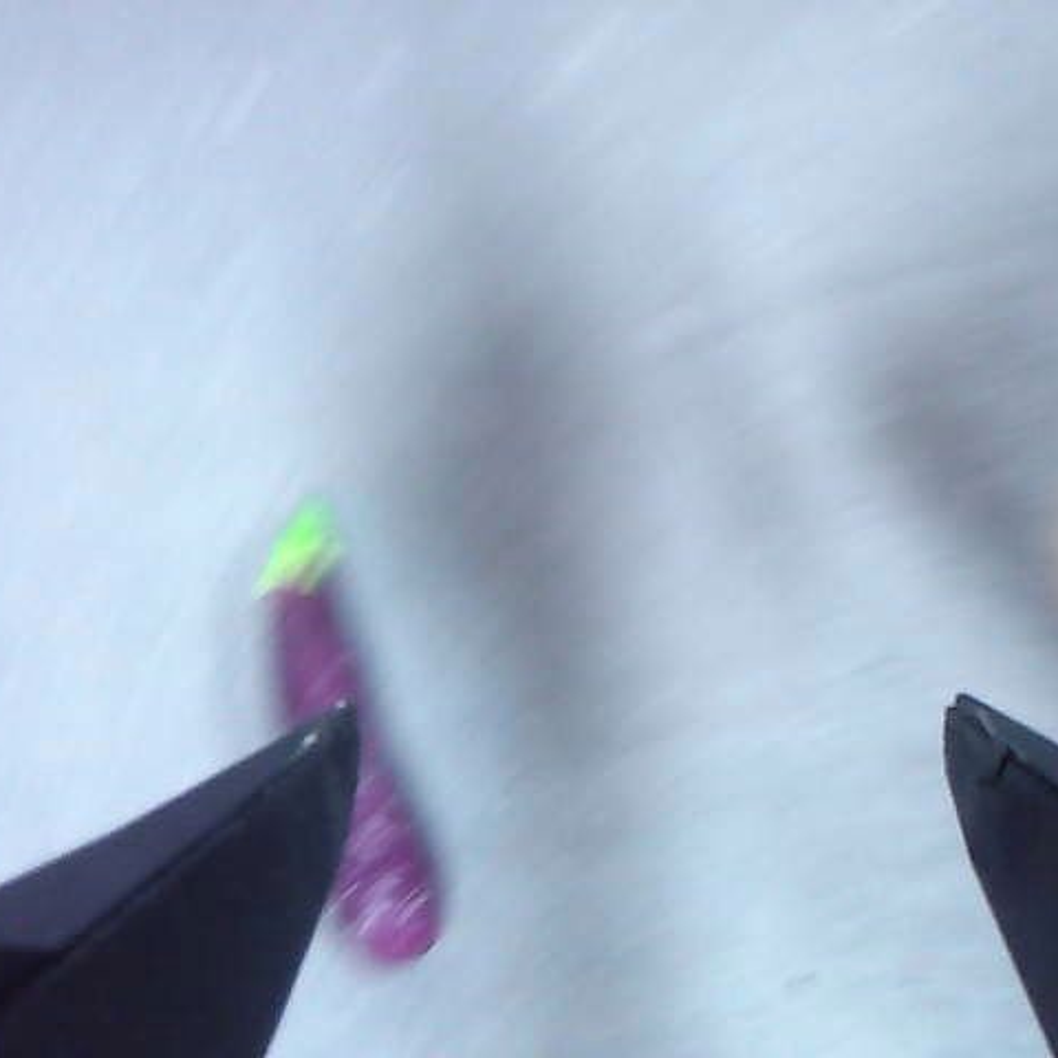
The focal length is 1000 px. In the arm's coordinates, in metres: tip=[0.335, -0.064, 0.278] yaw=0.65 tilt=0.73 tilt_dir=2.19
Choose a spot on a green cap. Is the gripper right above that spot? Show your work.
Green cap: pixel (305, 552)
Spot straight below the gripper: (641, 853)
Error right in the picture ≈ -0.138 m
Error up in the picture ≈ 0.119 m
Picture right, in the arm's axes = (cos(yaw), sin(yaw)) = (cos(0.65), sin(0.65)) = (0.796, 0.605)
Picture up, in the arm's axes = (-sin(yaw), cos(yaw)) = (-0.605, 0.796)
Move = error right * picture right + error up * picture up = -0.138 * (0.796, 0.605) + 0.119 * (-0.605, 0.796) = (-0.182, 0.011) m
New position = tip + move = (0.335, -0.064) + (-0.182, 0.011) = (0.153, -0.053) m
Length of the move = sqrt((-0.182)^2 + 0.011^2) = 0.182 m
Lined up (within 0.02 m)? 0.182 >= 0.02, so no
